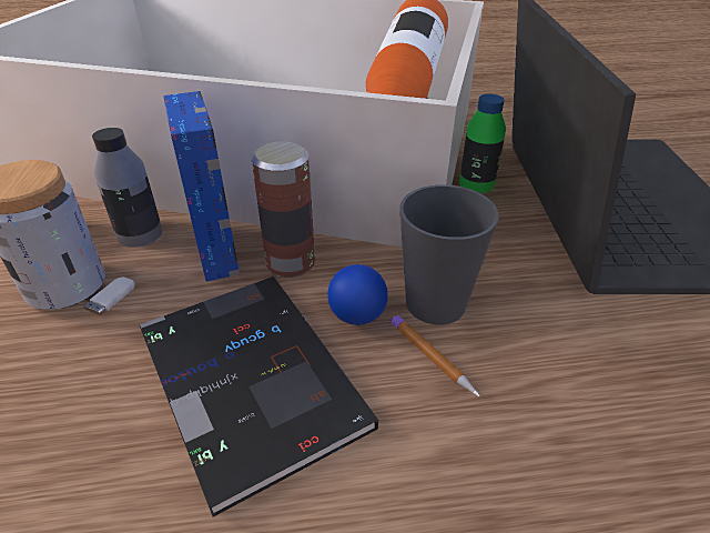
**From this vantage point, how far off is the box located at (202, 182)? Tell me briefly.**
About 47.6 centimetres from the camera.

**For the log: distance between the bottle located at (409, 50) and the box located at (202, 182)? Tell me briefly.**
The distance is about 29.7 centimetres.

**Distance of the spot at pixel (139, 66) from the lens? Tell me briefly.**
Maybe 94.1 centimetres.

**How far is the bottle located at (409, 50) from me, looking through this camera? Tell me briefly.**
Close to 60.5 centimetres.

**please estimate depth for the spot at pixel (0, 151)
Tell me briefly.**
It's 65.7 centimetres away.

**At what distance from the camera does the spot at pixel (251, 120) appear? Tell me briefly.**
It's roughly 53.9 centimetres from the lens.

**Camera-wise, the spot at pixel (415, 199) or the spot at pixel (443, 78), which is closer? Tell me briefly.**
Pretty sure it's the spot at pixel (415, 199).

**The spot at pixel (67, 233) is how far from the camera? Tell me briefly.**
Estimated at 47.5 centimetres.

